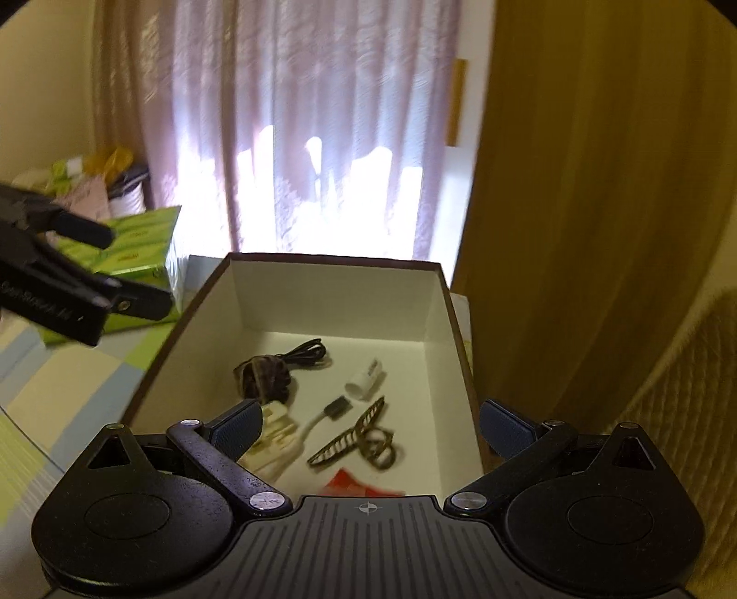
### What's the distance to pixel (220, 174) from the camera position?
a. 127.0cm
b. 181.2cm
a

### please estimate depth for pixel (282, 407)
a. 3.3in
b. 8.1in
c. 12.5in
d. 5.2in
c

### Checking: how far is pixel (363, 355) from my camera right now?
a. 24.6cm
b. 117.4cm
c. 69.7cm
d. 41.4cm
d

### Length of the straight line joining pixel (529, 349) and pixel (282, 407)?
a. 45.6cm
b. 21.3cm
a

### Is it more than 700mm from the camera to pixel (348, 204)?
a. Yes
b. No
a

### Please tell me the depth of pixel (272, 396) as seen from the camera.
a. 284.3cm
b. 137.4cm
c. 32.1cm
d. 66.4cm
c

